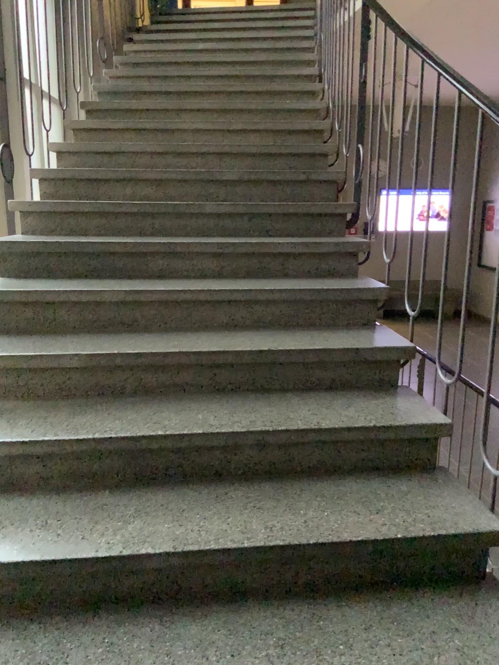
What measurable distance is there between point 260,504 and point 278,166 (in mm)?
2033

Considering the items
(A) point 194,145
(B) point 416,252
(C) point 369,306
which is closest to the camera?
(B) point 416,252

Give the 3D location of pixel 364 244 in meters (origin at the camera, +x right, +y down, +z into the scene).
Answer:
(0.51, -0.35, 2.41)

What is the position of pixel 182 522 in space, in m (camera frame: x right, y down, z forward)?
(-0.17, 0.49, 1.37)

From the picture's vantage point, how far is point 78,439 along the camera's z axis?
4.99ft

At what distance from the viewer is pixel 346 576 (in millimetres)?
1357

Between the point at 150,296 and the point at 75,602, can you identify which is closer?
the point at 75,602

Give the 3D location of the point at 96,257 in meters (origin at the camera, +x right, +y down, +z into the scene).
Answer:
(-0.65, -0.29, 2.37)

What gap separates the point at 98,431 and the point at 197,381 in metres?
0.41

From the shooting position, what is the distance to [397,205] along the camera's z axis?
6.54 feet

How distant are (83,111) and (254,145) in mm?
1206

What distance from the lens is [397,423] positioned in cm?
162

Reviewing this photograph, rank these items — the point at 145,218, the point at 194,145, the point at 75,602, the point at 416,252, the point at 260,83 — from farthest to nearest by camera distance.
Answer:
the point at 260,83, the point at 194,145, the point at 145,218, the point at 416,252, the point at 75,602

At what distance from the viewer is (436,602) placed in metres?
1.32

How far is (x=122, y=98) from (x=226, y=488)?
3121 mm

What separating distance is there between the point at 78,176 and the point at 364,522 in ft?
7.29

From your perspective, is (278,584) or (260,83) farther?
(260,83)

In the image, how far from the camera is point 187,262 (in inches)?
94.1

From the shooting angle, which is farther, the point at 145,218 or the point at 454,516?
the point at 145,218

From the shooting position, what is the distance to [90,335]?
1935 mm

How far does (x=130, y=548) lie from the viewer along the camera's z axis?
4.19 ft

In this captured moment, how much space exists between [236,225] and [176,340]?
88 cm

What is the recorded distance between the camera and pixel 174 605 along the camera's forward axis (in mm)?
1313
